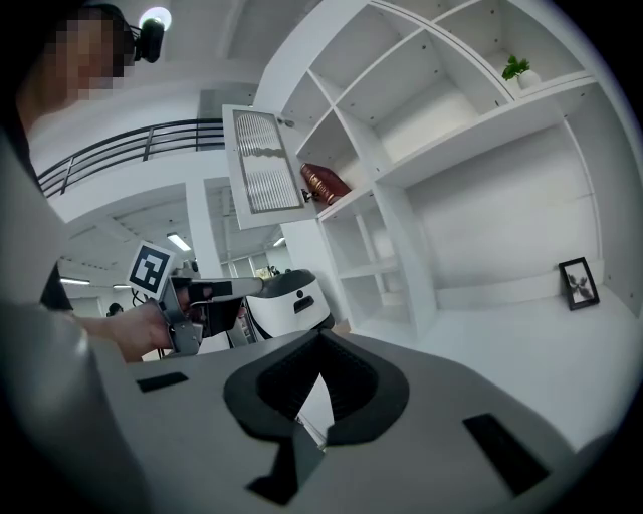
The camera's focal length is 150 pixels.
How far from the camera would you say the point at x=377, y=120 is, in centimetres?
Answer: 49.5 centimetres
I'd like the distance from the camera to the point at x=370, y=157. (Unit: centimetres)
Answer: 41.7 centimetres
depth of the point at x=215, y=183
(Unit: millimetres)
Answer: 1525 millimetres
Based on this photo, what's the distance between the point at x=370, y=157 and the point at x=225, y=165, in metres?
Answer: 1.893 metres
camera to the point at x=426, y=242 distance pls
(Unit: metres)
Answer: 0.545 metres
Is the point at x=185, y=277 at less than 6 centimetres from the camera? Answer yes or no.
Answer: No
